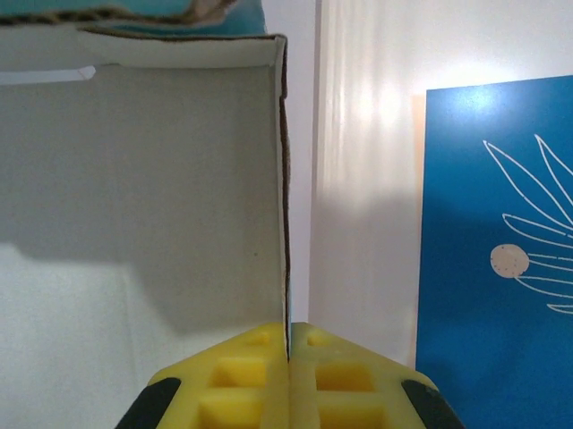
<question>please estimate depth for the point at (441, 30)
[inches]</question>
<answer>15.5</answer>
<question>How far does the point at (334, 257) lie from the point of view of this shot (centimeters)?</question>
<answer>44.9</answer>
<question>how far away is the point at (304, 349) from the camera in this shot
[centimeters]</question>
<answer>7.9</answer>
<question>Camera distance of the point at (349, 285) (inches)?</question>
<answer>17.4</answer>
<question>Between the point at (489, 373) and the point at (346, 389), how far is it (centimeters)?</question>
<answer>39.2</answer>
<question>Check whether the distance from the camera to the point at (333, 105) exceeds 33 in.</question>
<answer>nope</answer>
